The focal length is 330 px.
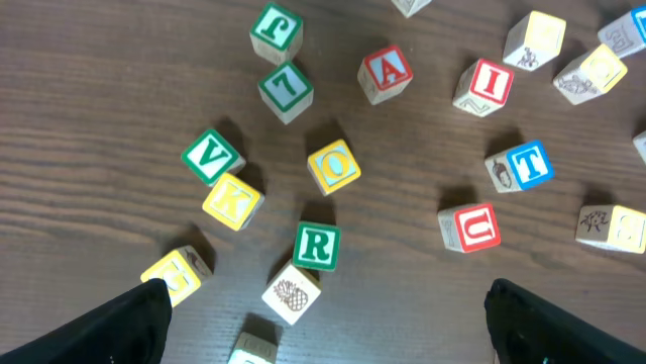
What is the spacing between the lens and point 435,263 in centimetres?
26.1

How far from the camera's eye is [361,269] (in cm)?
25.7

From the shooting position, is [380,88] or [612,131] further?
[612,131]

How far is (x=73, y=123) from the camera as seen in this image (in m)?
0.251

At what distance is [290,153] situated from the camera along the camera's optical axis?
261 millimetres

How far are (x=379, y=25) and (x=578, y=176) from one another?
0.213 m

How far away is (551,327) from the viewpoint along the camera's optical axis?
6.7cm

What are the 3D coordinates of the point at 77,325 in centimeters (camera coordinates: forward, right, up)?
(7.0, -5.3, -3.1)

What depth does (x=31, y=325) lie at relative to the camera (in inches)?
9.29

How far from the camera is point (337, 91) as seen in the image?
0.268m

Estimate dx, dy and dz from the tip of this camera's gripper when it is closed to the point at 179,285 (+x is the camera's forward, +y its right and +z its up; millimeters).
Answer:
(122, -96, -35)

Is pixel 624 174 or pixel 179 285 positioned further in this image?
pixel 624 174

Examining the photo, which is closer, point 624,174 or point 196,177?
point 196,177

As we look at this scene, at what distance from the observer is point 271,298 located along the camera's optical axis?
220 mm

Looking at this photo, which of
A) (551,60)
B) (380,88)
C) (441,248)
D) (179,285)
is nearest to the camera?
(179,285)

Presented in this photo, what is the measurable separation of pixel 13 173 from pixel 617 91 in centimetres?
50.0

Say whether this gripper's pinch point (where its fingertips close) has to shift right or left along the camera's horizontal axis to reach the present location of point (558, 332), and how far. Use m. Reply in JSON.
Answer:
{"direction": "right", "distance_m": 0.047}

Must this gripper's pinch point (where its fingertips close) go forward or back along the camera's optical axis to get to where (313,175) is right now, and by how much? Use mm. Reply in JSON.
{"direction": "forward", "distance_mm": 157}

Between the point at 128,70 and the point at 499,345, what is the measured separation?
0.296m

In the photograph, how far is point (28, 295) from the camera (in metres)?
0.237

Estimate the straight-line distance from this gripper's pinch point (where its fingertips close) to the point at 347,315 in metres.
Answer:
0.173

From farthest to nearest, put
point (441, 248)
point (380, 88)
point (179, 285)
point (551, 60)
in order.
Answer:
1. point (551, 60)
2. point (441, 248)
3. point (380, 88)
4. point (179, 285)

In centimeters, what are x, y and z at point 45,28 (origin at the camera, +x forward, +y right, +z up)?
(25.6, -22.1, 12.1)

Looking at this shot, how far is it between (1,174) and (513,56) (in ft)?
1.353

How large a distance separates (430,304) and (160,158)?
240 millimetres

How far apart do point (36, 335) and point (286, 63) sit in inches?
10.52

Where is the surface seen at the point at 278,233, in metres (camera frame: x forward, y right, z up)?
(0.254, -0.037, -0.039)
